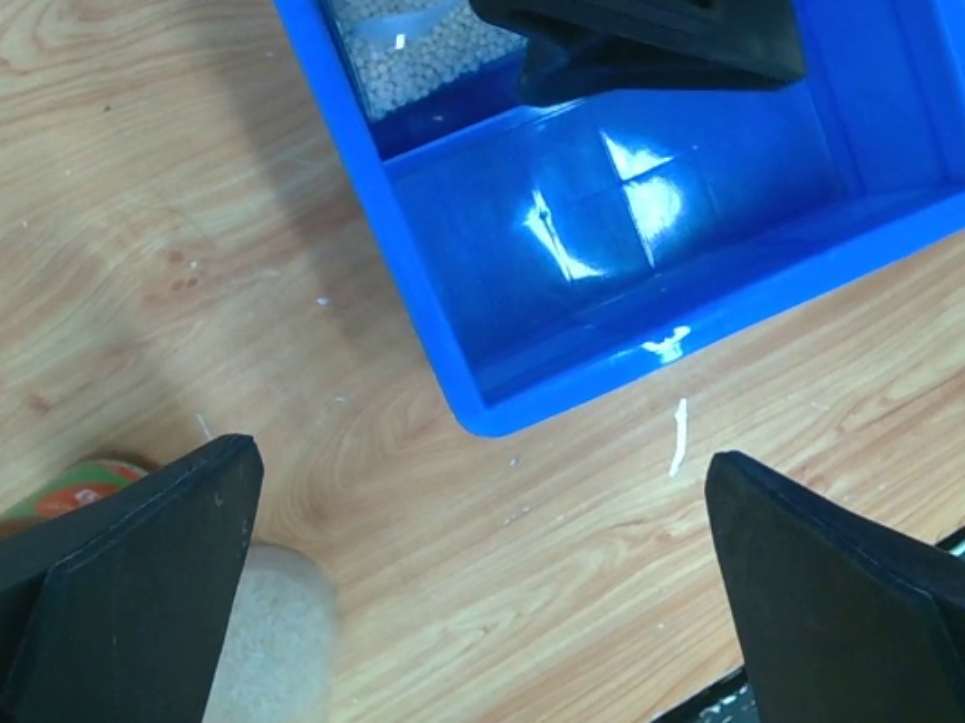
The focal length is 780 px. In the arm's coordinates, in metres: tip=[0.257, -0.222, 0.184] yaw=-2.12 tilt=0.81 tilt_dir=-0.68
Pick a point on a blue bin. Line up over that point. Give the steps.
Blue bin: at (605, 227)
Where the gripper would land: (446, 395)
Offset right in the picture ≈ 0.070 m
Offset up in the picture ≈ 0.059 m
Picture right, in the arm's axes = (cos(yaw), sin(yaw)) = (cos(-2.12), sin(-2.12)) = (-0.522, -0.853)
Picture up, in the arm's axes = (-sin(yaw), cos(yaw)) = (0.853, -0.522)
Move = offset right · picture right + offset up · picture up = 0.070 · (-0.522, -0.853) + 0.059 · (0.853, -0.522) = (0.014, -0.091) m
New position = tip + move = (0.257, -0.222) + (0.014, -0.091) = (0.271, -0.313) m
Length of the move = √(0.014² + (-0.091)²) = 0.092 m
Lined up before moving (within 0.02 m)? 0.092 ≥ 0.02, so no
